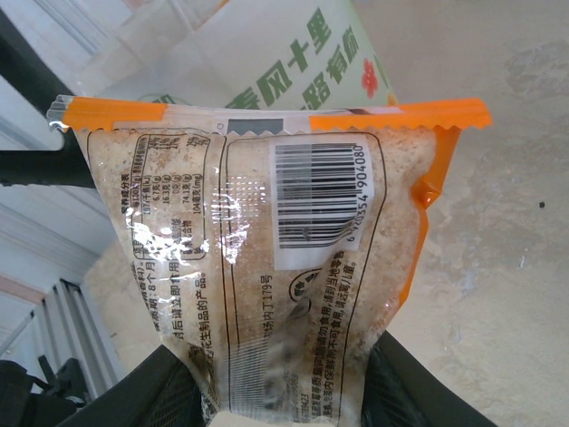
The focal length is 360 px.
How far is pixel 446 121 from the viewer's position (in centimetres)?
6.3

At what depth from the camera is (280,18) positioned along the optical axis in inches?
7.50

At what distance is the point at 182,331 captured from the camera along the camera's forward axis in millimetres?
69

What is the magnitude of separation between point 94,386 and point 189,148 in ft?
1.710

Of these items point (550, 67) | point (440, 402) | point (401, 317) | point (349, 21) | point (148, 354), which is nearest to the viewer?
point (440, 402)

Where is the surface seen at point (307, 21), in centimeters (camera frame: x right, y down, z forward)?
(1.3, -11.0, 20.2)

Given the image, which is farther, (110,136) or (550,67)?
(550,67)

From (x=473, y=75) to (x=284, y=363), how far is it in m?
0.445

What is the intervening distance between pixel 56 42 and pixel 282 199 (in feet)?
2.165

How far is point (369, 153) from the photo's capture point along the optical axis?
2.45 inches

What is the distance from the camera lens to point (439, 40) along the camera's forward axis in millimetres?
476

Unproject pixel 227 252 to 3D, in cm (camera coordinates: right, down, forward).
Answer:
(-1.0, 0.7, 6.4)

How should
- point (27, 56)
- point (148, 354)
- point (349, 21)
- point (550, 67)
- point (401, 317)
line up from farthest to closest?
point (148, 354), point (550, 67), point (401, 317), point (349, 21), point (27, 56)

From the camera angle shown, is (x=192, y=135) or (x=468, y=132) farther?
(x=468, y=132)

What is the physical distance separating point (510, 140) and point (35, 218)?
0.714m

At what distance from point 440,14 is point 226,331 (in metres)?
0.582

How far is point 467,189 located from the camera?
0.339 meters

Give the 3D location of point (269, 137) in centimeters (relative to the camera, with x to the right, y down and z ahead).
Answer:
(-0.3, -1.4, 6.4)

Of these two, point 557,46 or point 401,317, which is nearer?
point 401,317

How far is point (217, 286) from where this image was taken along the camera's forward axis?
6.6 cm

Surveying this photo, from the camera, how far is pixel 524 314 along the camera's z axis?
263 millimetres

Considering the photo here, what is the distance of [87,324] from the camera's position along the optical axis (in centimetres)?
55.4

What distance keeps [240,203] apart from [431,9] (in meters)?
0.594
